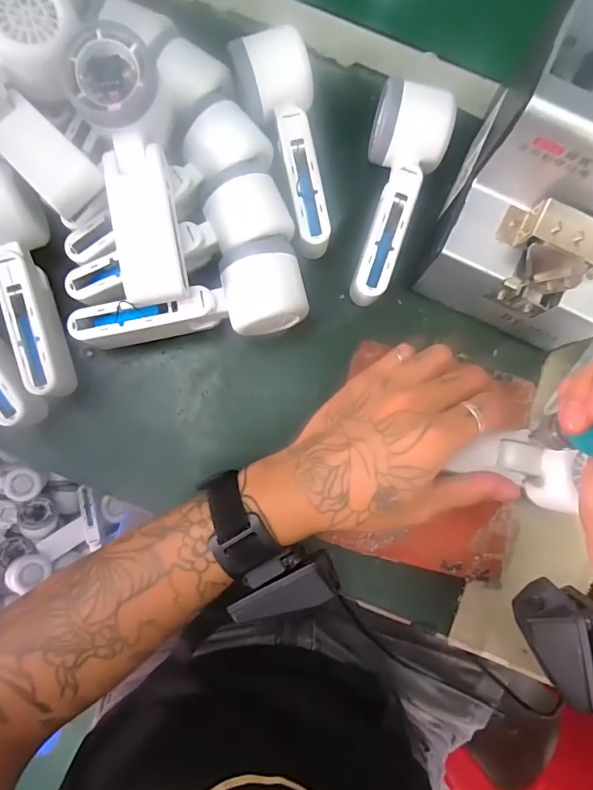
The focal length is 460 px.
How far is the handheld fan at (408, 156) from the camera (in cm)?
35.1
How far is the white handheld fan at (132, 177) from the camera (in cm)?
31.3
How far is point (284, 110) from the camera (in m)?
0.322
